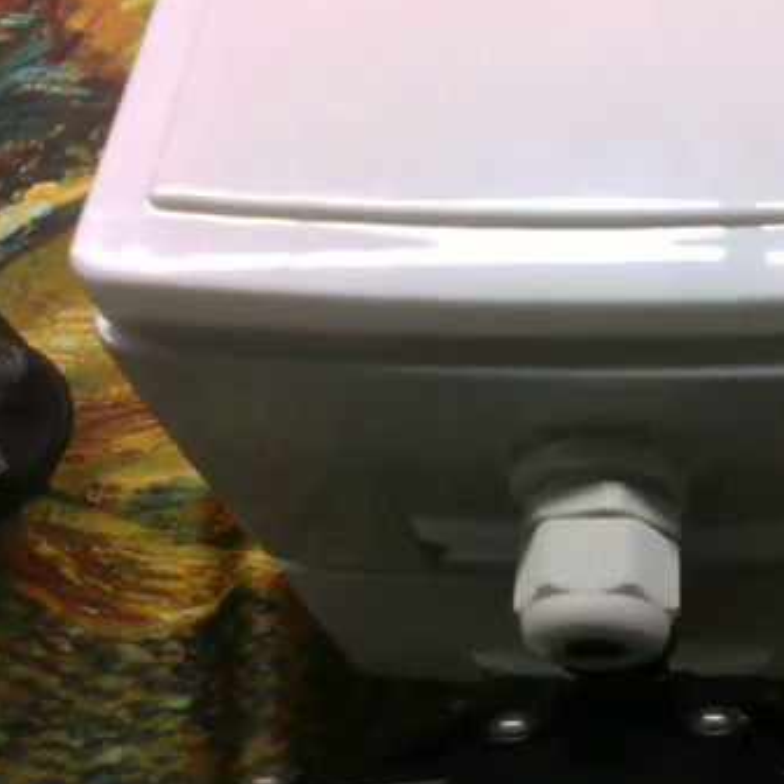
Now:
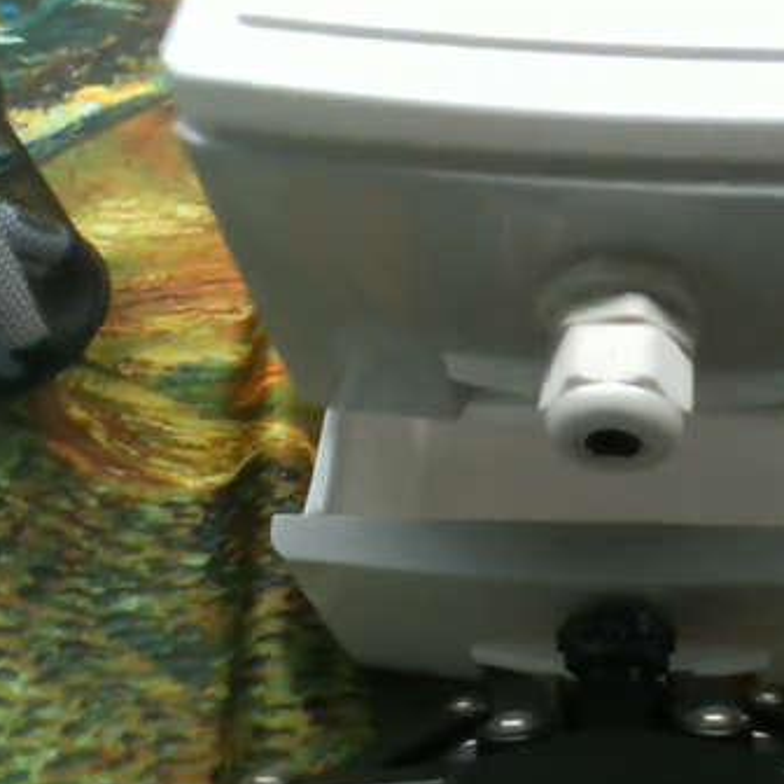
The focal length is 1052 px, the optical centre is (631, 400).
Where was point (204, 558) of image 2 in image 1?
[187, 700]
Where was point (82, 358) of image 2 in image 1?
[48, 487]
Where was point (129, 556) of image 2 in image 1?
[109, 702]
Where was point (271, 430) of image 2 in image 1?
[248, 558]
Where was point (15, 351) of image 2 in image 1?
out of view
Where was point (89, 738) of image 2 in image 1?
out of view
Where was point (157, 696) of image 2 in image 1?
out of view
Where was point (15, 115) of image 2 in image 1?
out of view
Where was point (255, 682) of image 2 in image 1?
out of view
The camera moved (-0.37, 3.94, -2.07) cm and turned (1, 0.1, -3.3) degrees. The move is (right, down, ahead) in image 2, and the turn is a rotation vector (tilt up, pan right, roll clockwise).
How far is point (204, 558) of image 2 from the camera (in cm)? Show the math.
Same point in image 1: (187, 700)
Lens distortion: small
Without the rotation = (187, 700) rotated by (-1, -0.1, 3.3) degrees = (165, 694)
Shift in y = 694 − 558 = 136 px
Pixels from centre = 694 − 400 = 294 px
Depth = (focal length × move down − pixels from centre × move ahead) ÷ shift = (1052 × 3.94 − 294 × (-2.07)) ÷ 136 = (4144.88 − (-608.58)) ÷ 136 = 4753.46 ÷ 136 = 35.0 cm
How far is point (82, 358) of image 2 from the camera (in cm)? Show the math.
Same point in image 1: (48, 487)
Lens distortion: small
Without the rotation = (48, 487) rotated by (-1, -0.1, 3.3) degrees = (40, 472)
Shift in y = 472 − 358 = 114 px
Pixels from centre = 472 − 400 = 72 px
Depth = (focal length × move down − pixels from centre × move ahead) ÷ shift = (1052 × 3.94 − 72 × (-2.07)) ÷ 114 = (4144.88 − (-149.04)) ÷ 114 = 4293.92 ÷ 114 = 37.7 cm
